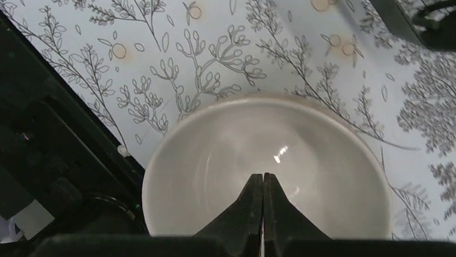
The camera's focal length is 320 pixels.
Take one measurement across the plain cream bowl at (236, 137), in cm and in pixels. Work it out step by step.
Actual size ≈ 9.9 cm
Edge pixels: (148, 164), (381, 168)
Apparent size = sqrt((381 - 148)^2 + (168 - 164)^2) = 233 px
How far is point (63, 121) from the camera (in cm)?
21.7
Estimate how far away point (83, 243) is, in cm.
3.3
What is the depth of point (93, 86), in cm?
20.3
